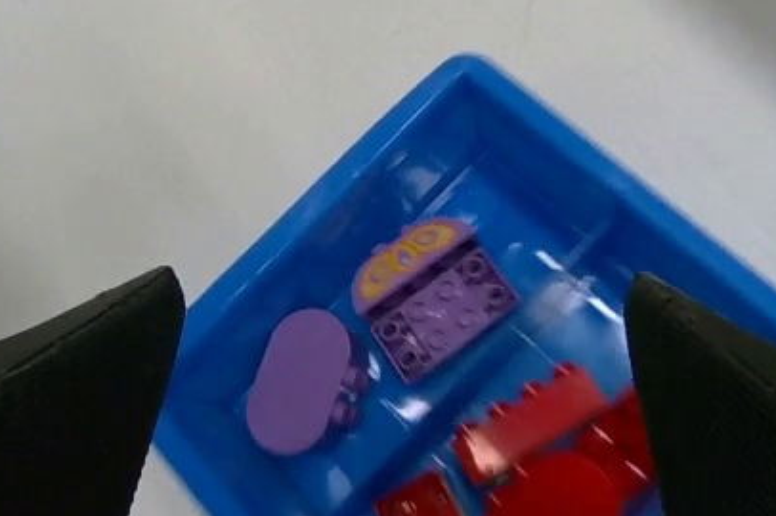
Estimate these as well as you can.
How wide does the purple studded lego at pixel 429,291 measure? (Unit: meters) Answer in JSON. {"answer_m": 0.06}
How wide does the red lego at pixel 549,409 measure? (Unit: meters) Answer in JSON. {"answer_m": 0.02}
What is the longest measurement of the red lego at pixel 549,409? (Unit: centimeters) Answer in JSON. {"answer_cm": 6}
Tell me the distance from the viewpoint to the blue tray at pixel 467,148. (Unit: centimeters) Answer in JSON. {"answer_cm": 35}
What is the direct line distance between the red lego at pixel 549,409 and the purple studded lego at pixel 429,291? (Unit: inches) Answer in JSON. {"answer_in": 3}
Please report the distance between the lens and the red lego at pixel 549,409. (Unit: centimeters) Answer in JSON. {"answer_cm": 31}
